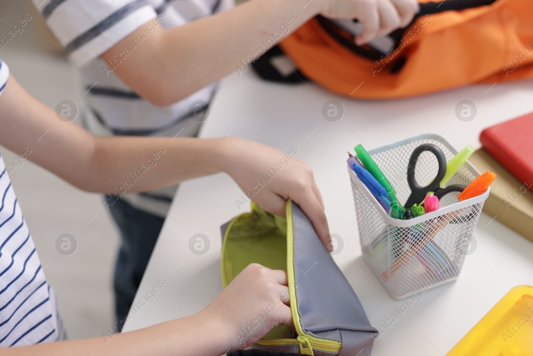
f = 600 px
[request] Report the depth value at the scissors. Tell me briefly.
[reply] From the lens, the scissors is about 41.1 centimeters away.
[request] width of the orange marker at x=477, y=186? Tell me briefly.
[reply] The estimated width of the orange marker at x=477, y=186 is 1.0 centimeters.
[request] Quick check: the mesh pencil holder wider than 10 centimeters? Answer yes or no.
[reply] no
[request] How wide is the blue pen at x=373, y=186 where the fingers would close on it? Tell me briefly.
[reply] The true width of the blue pen at x=373, y=186 is 0.8 centimeters.
